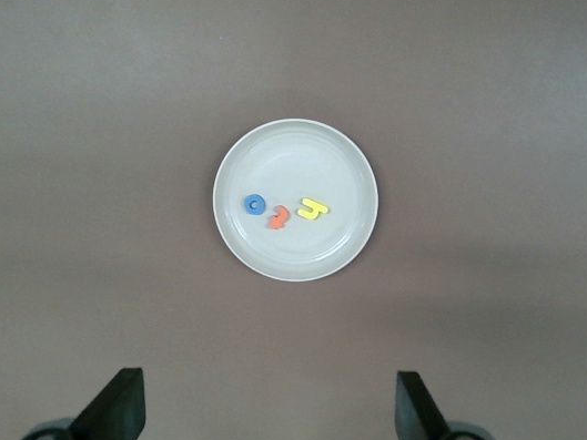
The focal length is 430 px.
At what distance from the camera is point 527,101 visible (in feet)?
1.64

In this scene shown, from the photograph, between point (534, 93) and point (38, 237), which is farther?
point (38, 237)

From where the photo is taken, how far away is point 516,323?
55.3 cm

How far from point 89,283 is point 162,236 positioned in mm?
125

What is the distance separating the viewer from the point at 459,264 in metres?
0.54

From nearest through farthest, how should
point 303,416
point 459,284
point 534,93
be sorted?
1. point 534,93
2. point 459,284
3. point 303,416

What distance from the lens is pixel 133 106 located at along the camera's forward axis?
533mm

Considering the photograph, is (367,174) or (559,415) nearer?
(367,174)

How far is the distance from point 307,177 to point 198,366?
305mm

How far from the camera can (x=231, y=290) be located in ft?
1.88

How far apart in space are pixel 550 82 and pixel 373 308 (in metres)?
0.35

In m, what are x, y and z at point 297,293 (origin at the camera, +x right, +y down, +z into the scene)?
(0.006, 0.097, 0.567)

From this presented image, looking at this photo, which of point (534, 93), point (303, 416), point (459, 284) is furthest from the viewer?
point (303, 416)

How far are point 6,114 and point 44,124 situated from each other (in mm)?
51

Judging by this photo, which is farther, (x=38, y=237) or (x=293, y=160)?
(x=38, y=237)

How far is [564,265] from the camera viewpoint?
0.53m

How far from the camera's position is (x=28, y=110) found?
0.54 metres

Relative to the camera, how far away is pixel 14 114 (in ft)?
1.79

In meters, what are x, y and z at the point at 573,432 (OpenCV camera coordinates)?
(0.387, 0.295, 0.577)

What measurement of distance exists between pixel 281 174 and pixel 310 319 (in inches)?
7.77

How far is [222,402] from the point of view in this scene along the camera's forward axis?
1.994 ft

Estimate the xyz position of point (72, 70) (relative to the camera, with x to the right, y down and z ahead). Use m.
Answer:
(-0.270, -0.183, 0.529)

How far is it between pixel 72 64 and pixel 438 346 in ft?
1.93
